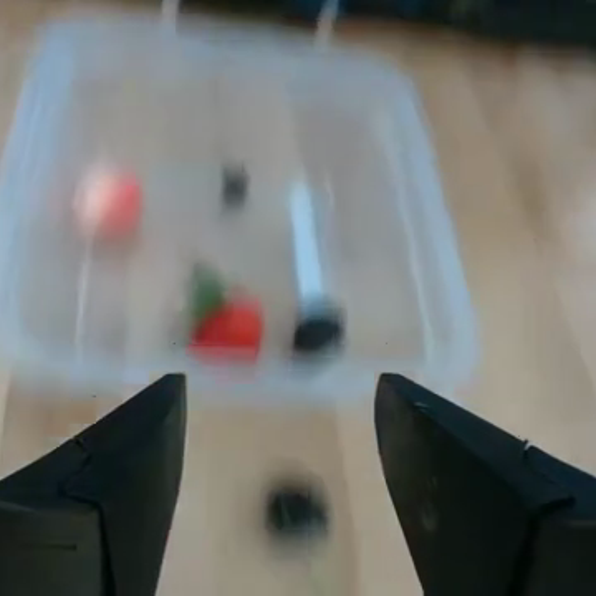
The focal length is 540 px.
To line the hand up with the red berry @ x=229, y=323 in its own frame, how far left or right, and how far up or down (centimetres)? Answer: Shift 1.2cm left and 2.7cm down.
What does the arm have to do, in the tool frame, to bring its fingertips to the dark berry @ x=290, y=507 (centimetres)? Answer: Shift 1.2cm right, 9.3cm down and 7.5cm forward.
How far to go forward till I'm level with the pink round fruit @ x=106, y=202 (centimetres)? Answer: 14.3cm along the approach axis.
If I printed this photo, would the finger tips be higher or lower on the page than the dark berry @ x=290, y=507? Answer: The finger tips are higher in the photo.
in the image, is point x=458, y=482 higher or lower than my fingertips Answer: Point x=458, y=482 is lower in the image.
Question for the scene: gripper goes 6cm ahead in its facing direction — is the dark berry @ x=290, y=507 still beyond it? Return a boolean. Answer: true
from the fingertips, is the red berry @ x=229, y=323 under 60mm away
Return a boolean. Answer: false
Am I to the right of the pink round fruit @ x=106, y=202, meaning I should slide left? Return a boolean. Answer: true
